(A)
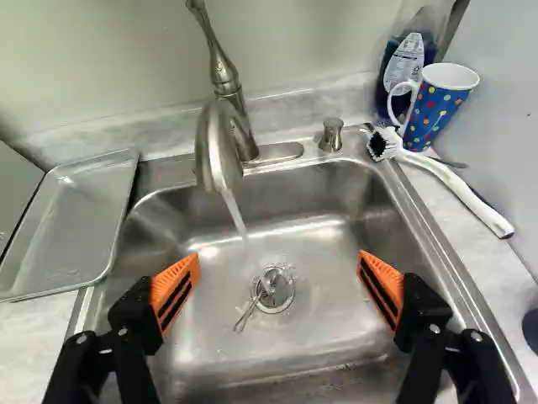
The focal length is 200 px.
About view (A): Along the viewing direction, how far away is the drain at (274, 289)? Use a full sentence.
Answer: The camera is separated from the drain at (274, 289) by 20.4 inches.
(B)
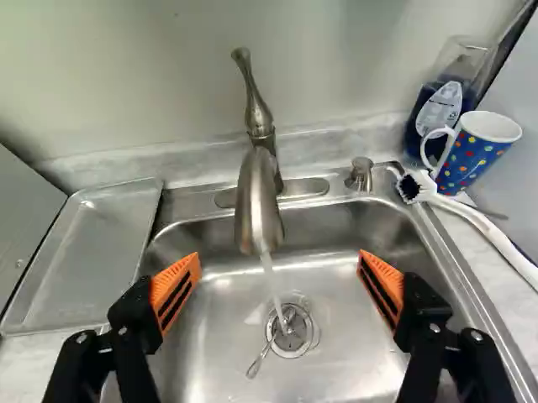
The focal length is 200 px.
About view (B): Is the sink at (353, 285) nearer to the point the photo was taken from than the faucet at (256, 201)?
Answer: Nope.
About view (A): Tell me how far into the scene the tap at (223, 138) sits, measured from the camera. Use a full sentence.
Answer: The tap at (223, 138) has a depth from the camera of 8.2 inches.
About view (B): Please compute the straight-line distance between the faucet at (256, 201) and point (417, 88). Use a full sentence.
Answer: The distance separating the faucet at (256, 201) and point (417, 88) is roughly 17.4 inches.
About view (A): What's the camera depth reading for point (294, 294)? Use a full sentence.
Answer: Along the camera's viewing axis, point (294, 294) is 20.0 inches out.
